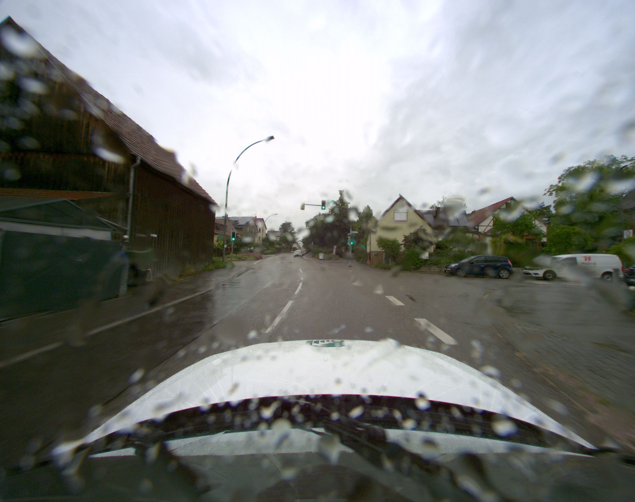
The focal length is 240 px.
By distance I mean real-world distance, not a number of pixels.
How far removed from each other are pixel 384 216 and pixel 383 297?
20.0m

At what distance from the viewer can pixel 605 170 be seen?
3376 centimetres

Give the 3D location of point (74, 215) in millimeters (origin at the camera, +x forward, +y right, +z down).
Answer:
(5808, -6060, -812)

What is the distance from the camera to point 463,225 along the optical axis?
30625mm

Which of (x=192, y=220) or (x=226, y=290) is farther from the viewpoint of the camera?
(x=192, y=220)

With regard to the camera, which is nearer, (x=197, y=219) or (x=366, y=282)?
(x=366, y=282)

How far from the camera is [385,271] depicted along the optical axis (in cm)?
2070

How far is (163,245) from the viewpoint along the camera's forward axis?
1160 cm

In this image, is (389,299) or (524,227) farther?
(524,227)

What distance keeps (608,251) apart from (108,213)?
1615 centimetres

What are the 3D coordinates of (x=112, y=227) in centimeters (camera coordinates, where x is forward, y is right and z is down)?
(695, -612, -62)

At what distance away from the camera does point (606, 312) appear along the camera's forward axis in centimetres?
575

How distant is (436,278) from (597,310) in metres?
9.44

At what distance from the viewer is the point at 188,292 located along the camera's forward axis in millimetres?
8486

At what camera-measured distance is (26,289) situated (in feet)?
15.7

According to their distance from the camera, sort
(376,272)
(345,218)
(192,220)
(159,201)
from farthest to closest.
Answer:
(345,218)
(376,272)
(192,220)
(159,201)

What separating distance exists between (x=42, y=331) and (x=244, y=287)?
594cm

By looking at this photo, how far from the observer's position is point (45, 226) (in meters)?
5.25

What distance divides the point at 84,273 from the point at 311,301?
19.4 ft

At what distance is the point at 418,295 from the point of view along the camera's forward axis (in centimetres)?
863

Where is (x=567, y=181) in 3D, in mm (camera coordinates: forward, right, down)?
(41343, 42756, -11759)

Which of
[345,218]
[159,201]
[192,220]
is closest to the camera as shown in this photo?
[159,201]

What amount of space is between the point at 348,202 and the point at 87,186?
3881cm
